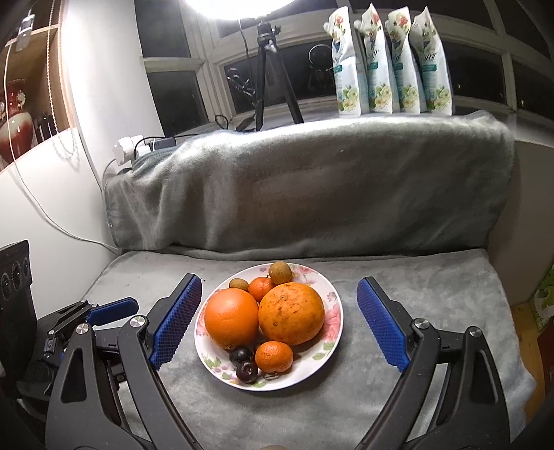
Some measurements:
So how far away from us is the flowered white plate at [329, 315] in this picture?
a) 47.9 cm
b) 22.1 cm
b)
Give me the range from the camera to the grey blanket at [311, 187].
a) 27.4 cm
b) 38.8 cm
a)
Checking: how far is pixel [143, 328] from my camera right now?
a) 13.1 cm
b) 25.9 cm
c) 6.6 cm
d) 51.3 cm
c)
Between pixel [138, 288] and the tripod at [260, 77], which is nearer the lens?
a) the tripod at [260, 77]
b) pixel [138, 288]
a)
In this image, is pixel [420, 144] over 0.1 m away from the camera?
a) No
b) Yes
b)
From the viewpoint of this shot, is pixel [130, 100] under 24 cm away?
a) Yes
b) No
b)
